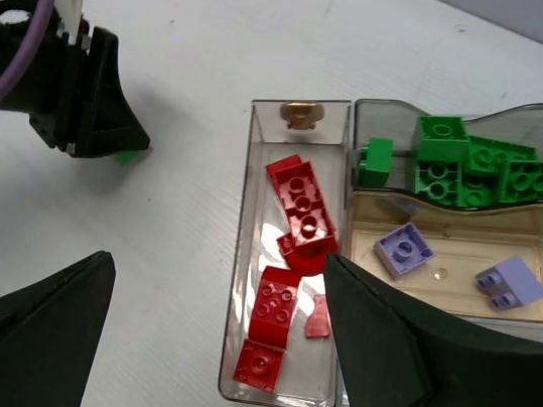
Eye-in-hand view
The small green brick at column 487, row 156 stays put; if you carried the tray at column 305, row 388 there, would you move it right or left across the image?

right

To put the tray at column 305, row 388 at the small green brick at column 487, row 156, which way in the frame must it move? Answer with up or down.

up

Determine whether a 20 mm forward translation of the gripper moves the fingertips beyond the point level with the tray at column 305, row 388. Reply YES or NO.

YES

